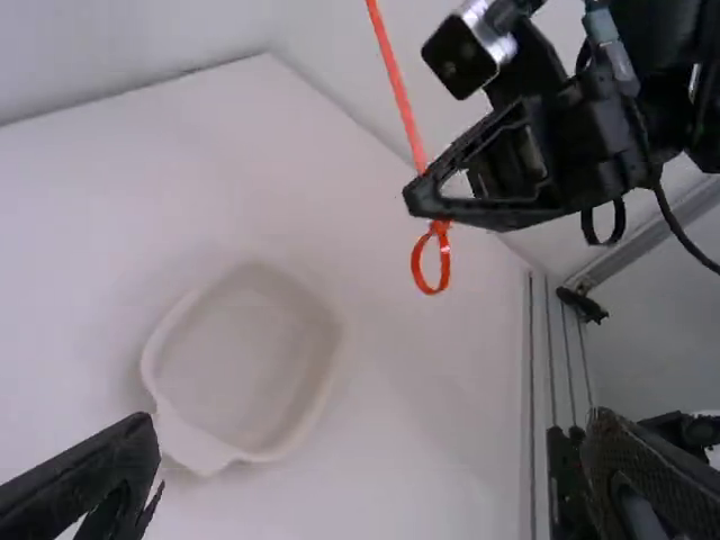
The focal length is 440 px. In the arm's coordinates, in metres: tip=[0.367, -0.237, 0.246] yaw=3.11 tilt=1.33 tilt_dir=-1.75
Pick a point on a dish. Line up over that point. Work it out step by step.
Dish: pixel (152, 360)
Going straight down, the gripper lands: below the picture
Error right in the picture ≈ -0.050 m
Error up in the picture ≈ 0.147 m
Picture right, in the arm's axes = (cos(yaw), sin(yaw)) = (cos(3.11), sin(3.11)) = (-1.000, 0.032)
Picture up, in the arm's axes = (-sin(yaw), cos(yaw)) = (-0.032, -1.000)
Move = error right × picture right + error up × picture up = -0.050 × (-1.000, 0.032) + 0.147 × (-0.032, -1.000) = (0.045, -0.149) m
Target = tip + move = (0.367, -0.237) + (0.045, -0.149) = (0.412, -0.386) m
Distance to move = √(0.045² + (-0.149)²) = 0.156 m
Lined up before moving (within 0.02 m)? 0.156 ≥ 0.02, so no
